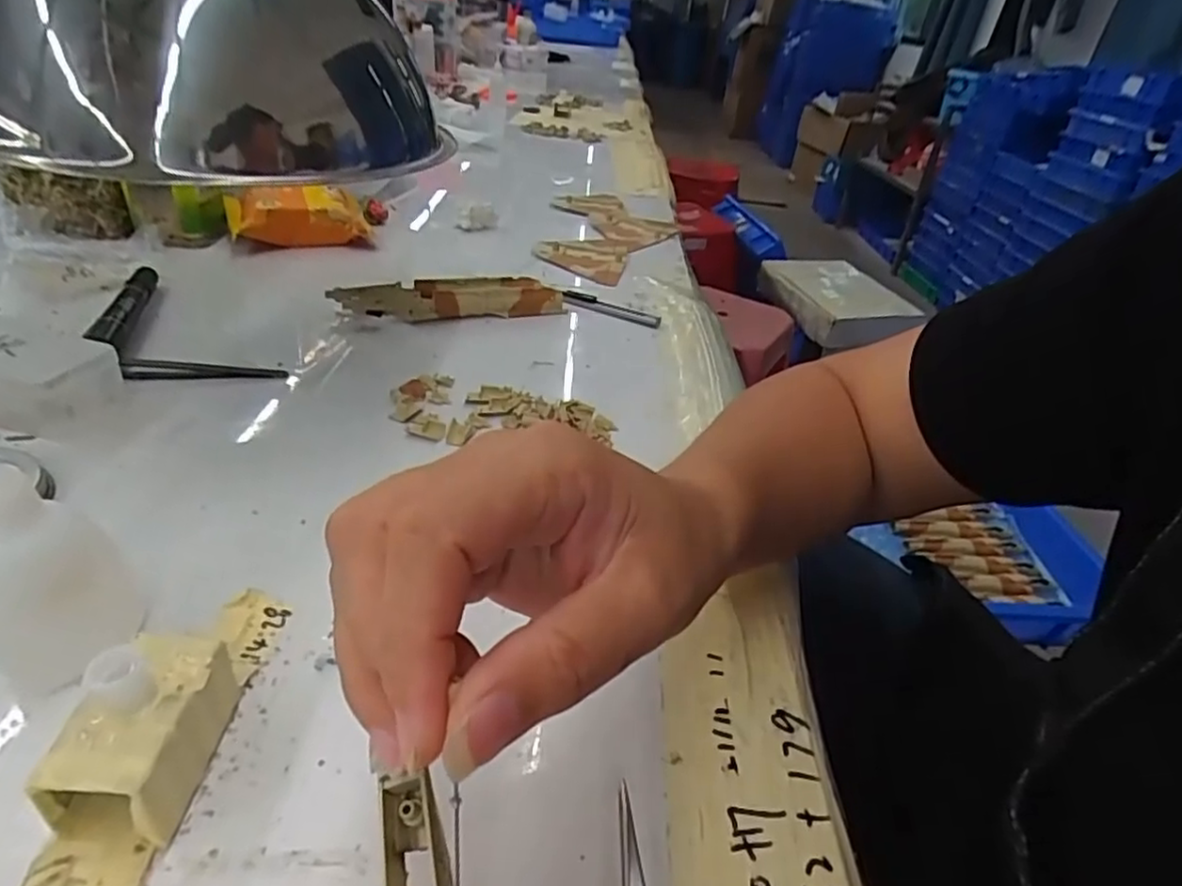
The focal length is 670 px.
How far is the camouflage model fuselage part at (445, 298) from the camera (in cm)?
51.9
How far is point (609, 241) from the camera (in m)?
0.721
